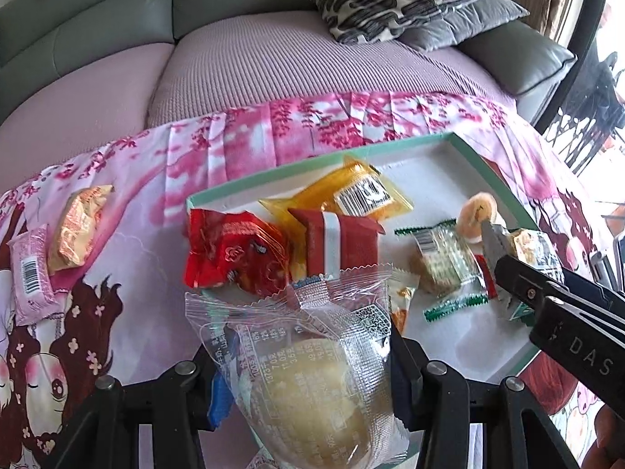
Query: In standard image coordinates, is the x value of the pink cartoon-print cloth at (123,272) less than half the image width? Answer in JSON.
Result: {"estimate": "yes"}
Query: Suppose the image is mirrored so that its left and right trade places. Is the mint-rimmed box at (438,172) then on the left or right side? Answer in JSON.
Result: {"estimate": "left"}
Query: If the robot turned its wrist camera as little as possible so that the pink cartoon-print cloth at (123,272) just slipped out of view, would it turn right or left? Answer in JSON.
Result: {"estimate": "right"}
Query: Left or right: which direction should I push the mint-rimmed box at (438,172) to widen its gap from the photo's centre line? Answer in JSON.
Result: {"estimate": "right"}
